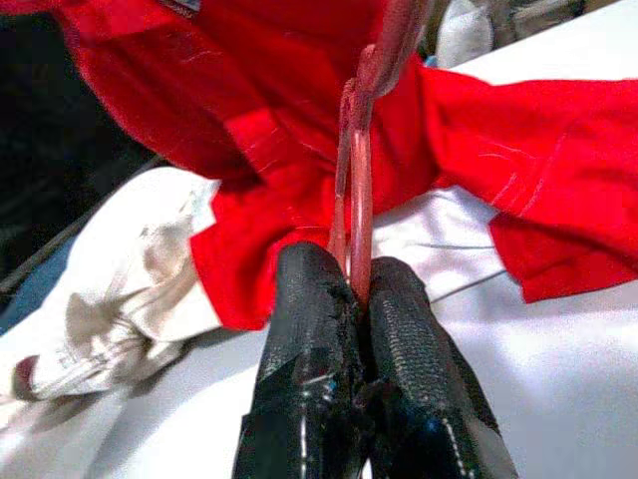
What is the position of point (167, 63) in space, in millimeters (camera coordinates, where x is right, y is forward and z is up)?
(-82, 224, 96)

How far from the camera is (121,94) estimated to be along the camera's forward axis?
253mm

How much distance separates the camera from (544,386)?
7.04 inches

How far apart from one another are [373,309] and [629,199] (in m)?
0.21

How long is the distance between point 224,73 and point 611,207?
0.721 ft

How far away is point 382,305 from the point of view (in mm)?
72

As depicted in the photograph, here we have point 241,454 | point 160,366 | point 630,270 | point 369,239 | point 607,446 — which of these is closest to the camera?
point 241,454

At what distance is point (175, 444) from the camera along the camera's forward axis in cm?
26.4

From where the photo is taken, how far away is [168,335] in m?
0.31

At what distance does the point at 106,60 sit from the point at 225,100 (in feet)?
0.23

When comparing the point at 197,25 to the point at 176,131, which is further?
the point at 176,131

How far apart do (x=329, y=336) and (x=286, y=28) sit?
197 millimetres

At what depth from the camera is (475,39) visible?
3.744 feet

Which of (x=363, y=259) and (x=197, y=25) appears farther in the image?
(x=197, y=25)

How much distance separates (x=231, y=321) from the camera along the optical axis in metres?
0.24

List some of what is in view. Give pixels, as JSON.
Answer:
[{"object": "rod", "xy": [357, 180]}]

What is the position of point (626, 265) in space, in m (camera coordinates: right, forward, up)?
(0.156, 0.203, -0.015)

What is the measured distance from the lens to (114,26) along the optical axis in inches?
8.11
